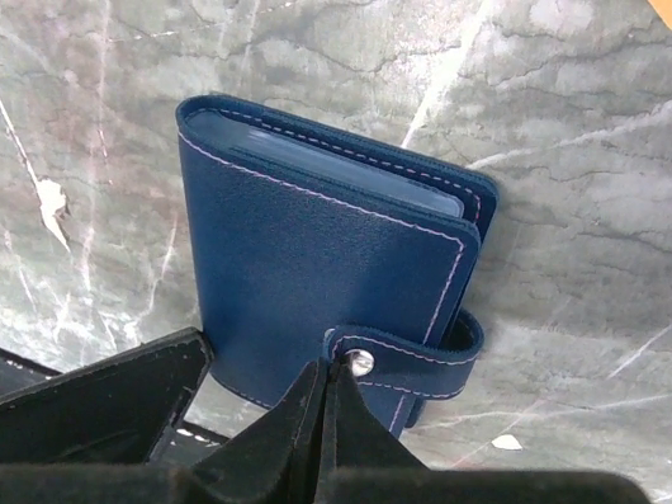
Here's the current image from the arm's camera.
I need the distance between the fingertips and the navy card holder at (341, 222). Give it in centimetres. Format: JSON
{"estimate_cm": 4.5}
